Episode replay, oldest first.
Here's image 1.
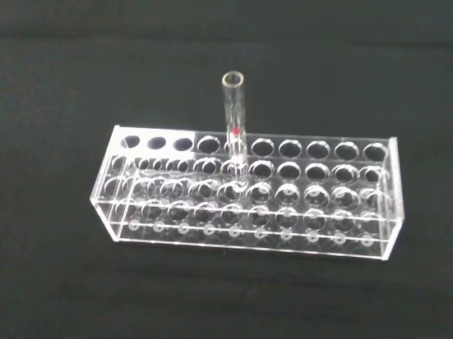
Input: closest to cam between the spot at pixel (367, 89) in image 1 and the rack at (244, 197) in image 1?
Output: The rack at (244, 197) in image 1.
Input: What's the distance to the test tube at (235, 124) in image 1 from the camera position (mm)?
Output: Approximately 403 mm.
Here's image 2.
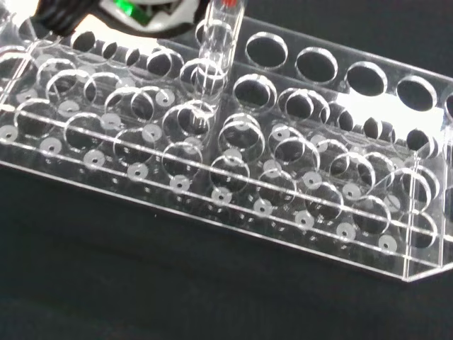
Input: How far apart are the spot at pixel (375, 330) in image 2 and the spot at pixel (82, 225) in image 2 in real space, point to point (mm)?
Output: Approximately 162 mm.
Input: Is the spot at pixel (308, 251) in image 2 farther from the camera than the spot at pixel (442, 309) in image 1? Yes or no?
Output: No.
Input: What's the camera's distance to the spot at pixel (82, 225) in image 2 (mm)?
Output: Approximately 226 mm.
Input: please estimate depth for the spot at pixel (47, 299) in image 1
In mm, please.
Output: Approximately 446 mm.
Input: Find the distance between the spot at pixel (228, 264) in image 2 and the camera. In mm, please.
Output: Approximately 229 mm.
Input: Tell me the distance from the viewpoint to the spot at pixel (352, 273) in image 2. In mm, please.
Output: Approximately 238 mm.
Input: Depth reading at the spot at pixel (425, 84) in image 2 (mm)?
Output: Approximately 207 mm.
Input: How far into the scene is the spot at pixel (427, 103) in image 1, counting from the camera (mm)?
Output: Approximately 542 mm.
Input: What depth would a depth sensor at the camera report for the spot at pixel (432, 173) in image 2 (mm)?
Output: Approximately 232 mm.
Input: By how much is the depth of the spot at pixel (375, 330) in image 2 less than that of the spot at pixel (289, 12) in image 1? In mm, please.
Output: 421 mm.
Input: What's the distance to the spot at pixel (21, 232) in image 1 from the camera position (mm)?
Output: Approximately 487 mm.
